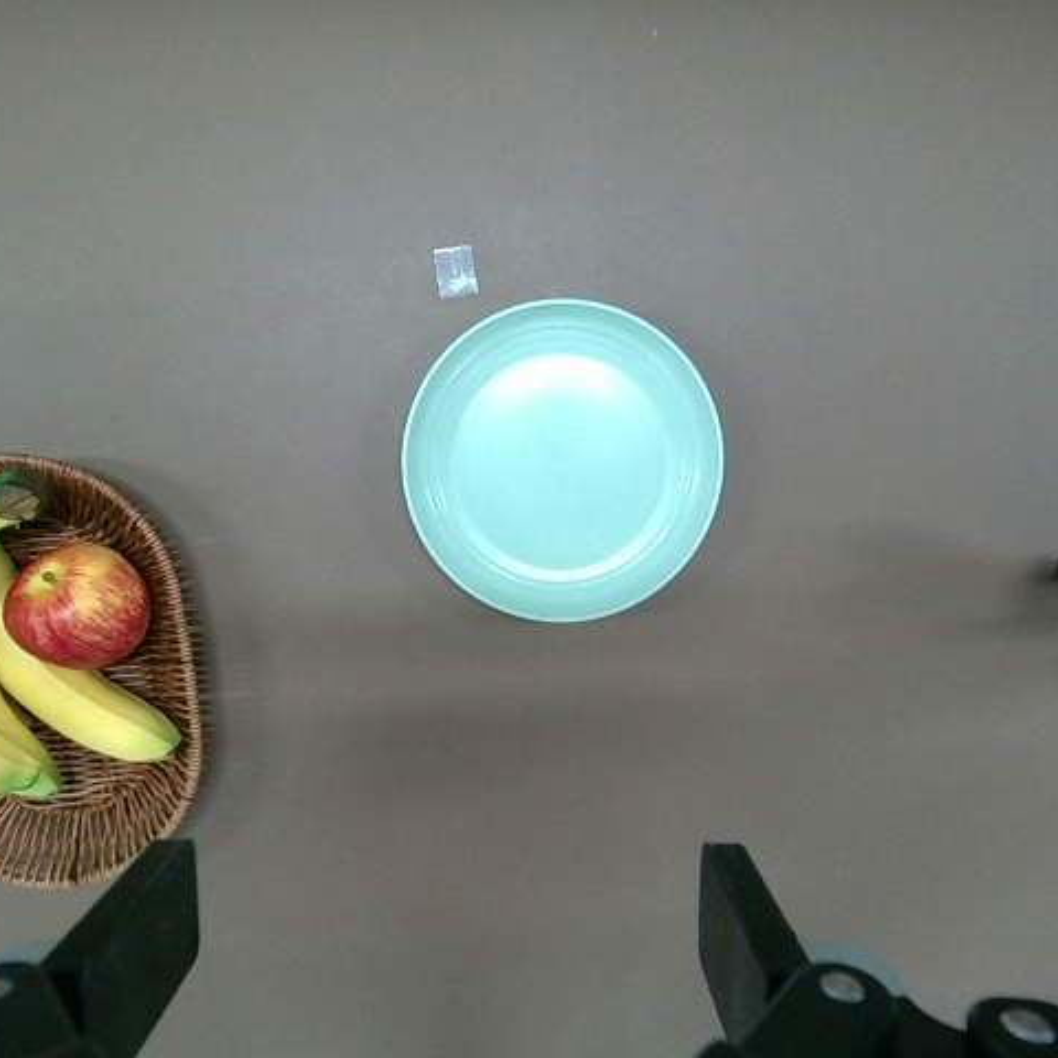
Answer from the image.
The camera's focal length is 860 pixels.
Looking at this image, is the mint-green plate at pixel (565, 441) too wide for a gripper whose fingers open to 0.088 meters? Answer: Yes.
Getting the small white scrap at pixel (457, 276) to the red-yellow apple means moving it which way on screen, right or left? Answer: left
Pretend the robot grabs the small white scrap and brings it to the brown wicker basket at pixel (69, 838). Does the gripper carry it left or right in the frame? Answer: left
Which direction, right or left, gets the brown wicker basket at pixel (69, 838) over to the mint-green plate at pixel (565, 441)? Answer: right
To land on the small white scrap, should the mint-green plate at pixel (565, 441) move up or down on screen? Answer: up
